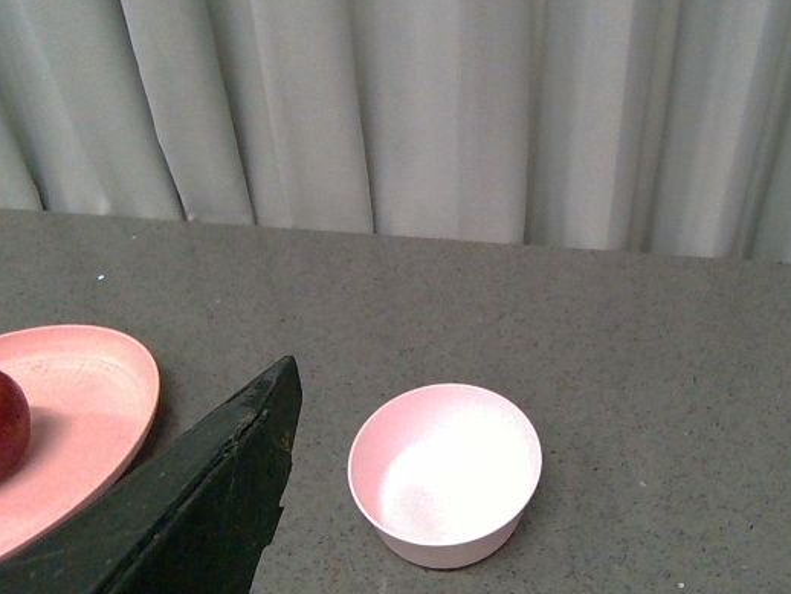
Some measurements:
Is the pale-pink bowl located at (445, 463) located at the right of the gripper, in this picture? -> No
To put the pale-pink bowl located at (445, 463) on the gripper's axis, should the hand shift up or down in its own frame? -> Down
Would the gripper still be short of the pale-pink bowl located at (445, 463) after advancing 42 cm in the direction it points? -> No
